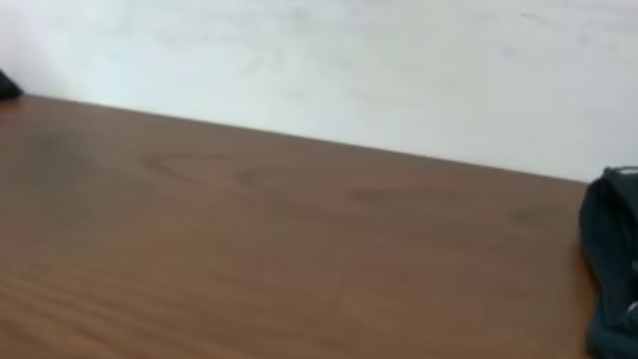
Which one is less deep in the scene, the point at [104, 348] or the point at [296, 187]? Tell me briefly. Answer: The point at [104, 348] is closest.
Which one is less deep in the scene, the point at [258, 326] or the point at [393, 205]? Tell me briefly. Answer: The point at [258, 326] is closest.
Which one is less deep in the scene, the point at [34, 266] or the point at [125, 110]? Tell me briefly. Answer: The point at [34, 266] is closest.
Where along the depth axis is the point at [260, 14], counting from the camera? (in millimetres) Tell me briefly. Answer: The depth is 619 millimetres.
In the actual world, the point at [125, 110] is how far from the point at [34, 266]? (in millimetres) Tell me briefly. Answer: It's about 299 millimetres.
